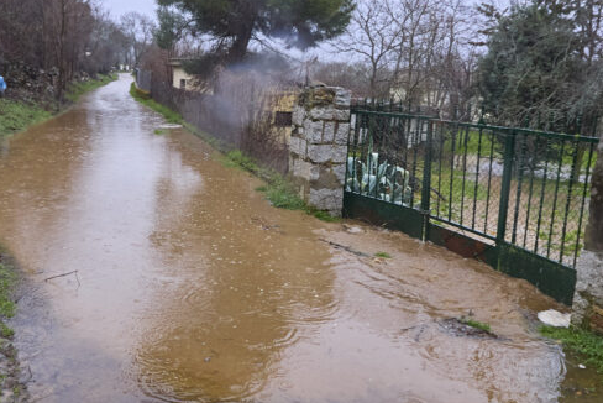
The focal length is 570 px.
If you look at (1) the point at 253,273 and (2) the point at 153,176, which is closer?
(1) the point at 253,273

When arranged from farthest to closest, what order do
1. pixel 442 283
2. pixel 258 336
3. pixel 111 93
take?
1. pixel 111 93
2. pixel 442 283
3. pixel 258 336

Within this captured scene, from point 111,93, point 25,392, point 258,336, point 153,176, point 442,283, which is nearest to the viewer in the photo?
point 25,392

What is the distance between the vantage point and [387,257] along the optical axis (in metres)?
6.79

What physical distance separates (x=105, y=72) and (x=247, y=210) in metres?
53.5

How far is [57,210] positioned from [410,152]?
17.0 ft

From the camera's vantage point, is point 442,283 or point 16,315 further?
point 442,283

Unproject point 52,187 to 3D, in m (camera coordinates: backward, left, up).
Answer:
(-9.27, 4.09, 0.24)

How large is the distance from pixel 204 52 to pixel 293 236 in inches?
527

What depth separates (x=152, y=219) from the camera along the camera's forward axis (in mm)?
7879

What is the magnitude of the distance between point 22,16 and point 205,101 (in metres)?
10.7

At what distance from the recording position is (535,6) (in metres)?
12.7

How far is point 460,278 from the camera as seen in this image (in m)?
6.09

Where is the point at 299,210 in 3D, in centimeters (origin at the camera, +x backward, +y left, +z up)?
(-885, 4, -14)

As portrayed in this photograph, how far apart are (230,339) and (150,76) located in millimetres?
29728

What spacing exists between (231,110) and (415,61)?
5006 mm

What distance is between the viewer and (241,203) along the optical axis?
364 inches

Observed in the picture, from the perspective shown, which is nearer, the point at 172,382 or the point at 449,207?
the point at 172,382

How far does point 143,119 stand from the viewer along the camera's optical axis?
22010mm

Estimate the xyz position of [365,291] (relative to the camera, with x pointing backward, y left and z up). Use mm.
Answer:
(-5701, -628, -889)

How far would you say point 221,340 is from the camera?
4454 mm

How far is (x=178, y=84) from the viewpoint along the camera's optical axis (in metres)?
24.8

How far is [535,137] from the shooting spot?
5.29 m
